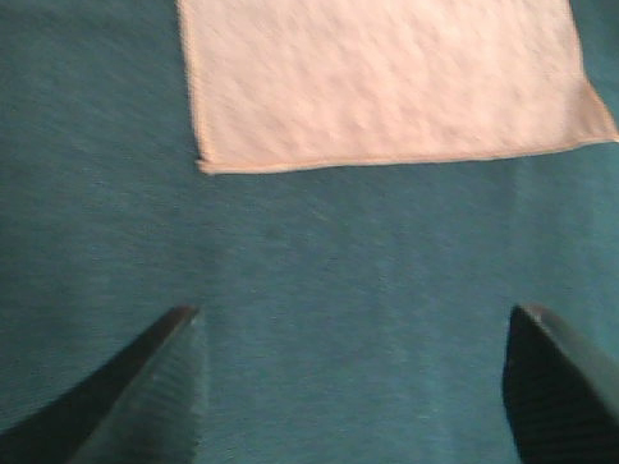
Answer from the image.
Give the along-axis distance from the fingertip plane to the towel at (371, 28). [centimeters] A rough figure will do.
Around 28 cm to go.
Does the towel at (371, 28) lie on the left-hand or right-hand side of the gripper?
I'd say right.
